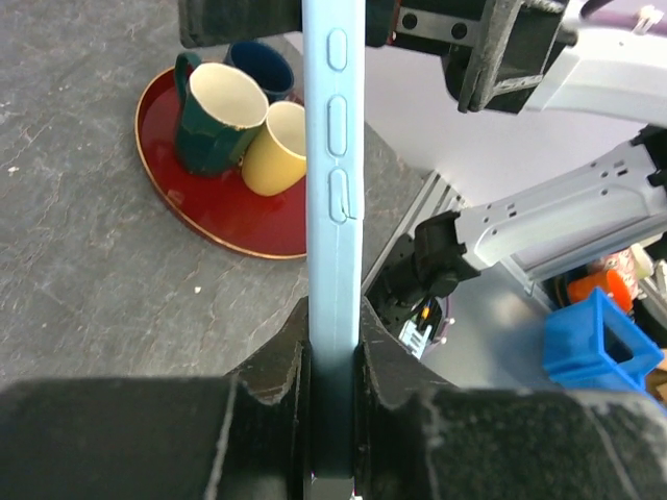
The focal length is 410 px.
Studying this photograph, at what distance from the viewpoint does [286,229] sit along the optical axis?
1.734ft

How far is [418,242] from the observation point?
51.7cm

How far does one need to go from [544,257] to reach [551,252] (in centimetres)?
1.8

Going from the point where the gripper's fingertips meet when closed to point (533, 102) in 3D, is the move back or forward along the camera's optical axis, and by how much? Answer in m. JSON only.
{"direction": "forward", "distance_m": 0.128}

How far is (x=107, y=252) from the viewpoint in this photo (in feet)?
1.307

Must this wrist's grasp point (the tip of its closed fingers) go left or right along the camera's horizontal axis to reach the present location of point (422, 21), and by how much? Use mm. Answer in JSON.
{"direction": "right", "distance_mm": 39}

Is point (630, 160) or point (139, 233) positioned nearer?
point (630, 160)

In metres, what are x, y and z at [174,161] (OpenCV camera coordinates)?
(-0.193, -0.105, 0.477)

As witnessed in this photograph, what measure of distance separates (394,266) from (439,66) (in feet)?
1.157

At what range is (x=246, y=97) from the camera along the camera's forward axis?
0.430 m

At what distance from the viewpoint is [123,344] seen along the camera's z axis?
14.66 inches

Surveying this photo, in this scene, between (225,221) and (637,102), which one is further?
(225,221)

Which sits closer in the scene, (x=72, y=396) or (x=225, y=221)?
(x=72, y=396)

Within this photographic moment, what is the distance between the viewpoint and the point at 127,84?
1.615 ft

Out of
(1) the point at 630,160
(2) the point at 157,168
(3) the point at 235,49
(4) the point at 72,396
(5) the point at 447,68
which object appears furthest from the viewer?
(3) the point at 235,49

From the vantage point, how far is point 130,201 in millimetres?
433

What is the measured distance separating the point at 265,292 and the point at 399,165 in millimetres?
391

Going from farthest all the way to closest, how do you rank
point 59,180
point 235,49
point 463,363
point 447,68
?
1. point 463,363
2. point 235,49
3. point 59,180
4. point 447,68

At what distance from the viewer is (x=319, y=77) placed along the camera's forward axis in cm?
8.1

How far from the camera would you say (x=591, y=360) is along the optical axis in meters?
0.647

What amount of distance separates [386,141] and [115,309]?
58.2cm

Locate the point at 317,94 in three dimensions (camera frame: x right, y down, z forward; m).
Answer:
(-0.004, -0.031, 0.082)

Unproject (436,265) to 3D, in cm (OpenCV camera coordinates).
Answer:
(11.6, 1.6, 49.0)

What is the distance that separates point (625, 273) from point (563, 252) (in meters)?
0.155

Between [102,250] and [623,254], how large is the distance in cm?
90.6

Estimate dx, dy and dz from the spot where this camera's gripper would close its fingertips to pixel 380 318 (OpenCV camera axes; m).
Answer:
(0.057, 0.071, 0.402)

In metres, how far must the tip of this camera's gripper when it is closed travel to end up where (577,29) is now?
0.242
